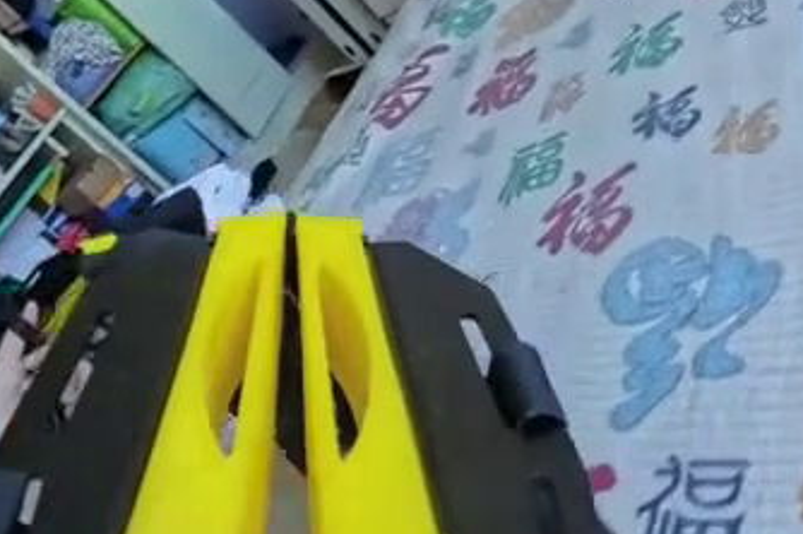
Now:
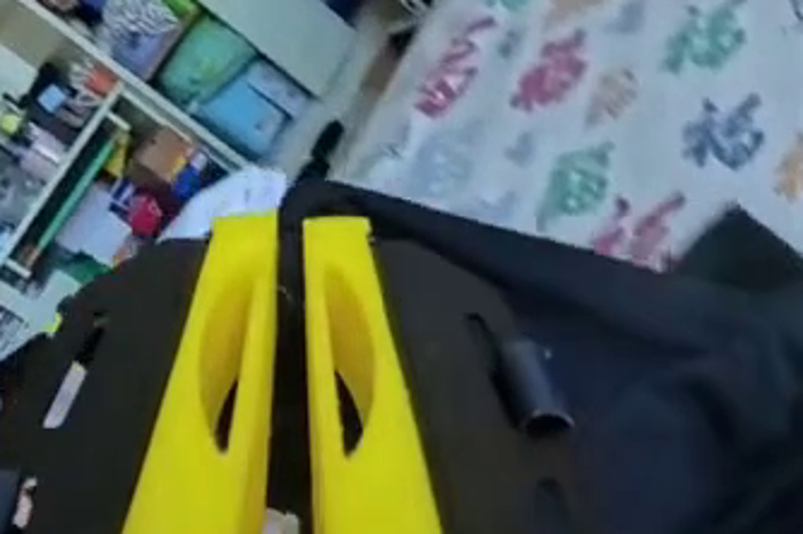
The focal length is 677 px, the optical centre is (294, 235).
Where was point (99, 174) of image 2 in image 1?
[33, 199]
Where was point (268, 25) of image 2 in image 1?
[209, 64]
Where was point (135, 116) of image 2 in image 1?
[73, 144]
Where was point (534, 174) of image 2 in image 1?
[495, 163]
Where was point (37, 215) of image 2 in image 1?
out of view
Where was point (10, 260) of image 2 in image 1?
out of view
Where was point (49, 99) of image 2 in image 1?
out of view
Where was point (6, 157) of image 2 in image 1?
out of view
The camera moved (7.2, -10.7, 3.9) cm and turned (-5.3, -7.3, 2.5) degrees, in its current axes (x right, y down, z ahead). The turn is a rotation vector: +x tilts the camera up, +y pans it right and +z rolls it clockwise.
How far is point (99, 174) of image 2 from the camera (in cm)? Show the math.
Match in image 1: (33, 199)
Lens distortion: too large to triangulate
Depth by eye: about 278.5 cm
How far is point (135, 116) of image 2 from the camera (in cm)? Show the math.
Match in image 1: (73, 144)
Lens distortion: small
Without the rotation = (73, 144) rotated by (5.3, 7.3, -2.5) degrees = (157, 91)
Disparity in y = 91 - 116 = -25 px
Pixels from centre = 91 - 235 = -144 px
Depth = (focal length * move down - pixels from centre * move ahead) / disparity = (677 * (-10.7) - (-144) * 3.9) / (-25) = (-7243.9 - (-561.6)) / (-25) = -6682.3 / (-25) = 267.3 cm
